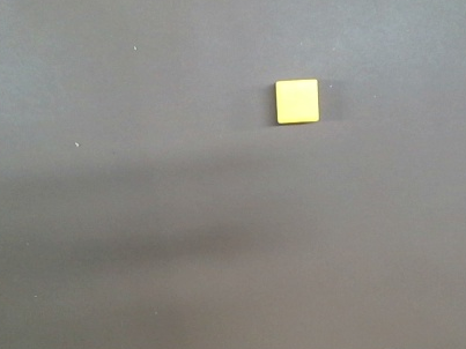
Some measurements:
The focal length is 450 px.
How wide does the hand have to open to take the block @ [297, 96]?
approximately 5.0 cm
